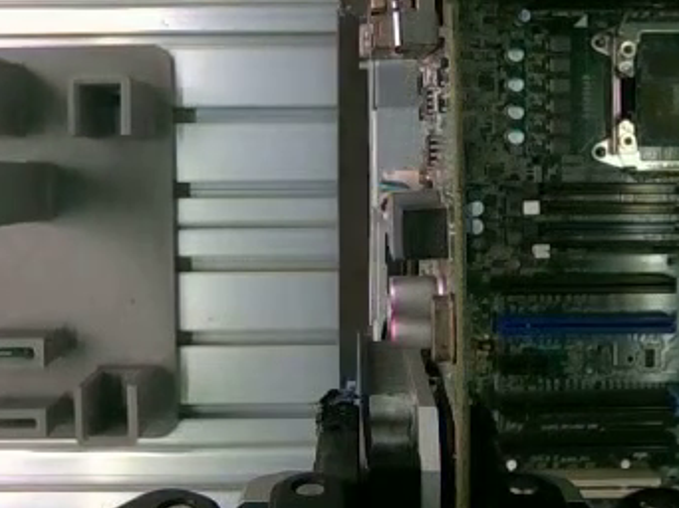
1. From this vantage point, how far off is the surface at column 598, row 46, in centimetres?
38.5 centimetres.
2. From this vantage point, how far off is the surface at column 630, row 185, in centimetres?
39.1 centimetres.
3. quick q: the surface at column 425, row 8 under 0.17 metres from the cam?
Yep.
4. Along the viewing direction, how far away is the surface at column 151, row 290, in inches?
16.6 inches.
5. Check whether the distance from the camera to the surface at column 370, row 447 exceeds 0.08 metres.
Yep.
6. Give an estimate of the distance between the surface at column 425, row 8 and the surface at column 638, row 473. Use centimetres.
34.8 centimetres.
